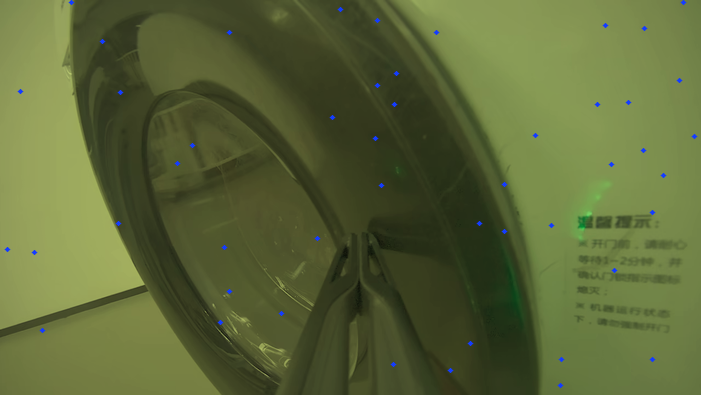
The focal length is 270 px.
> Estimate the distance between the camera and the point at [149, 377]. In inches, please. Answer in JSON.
{"answer_in": 35.3}
